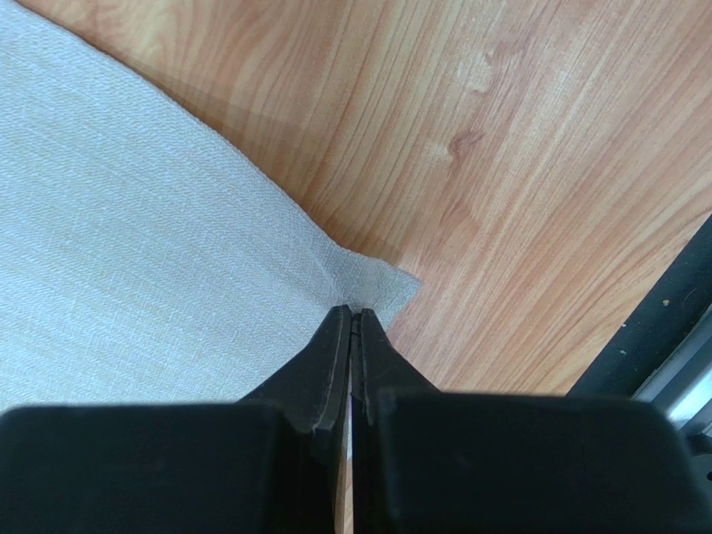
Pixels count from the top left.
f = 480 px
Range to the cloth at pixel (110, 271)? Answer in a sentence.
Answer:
It's about 18.2 centimeters away.
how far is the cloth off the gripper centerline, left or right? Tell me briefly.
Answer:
Estimate: 9.1 centimeters to the left.
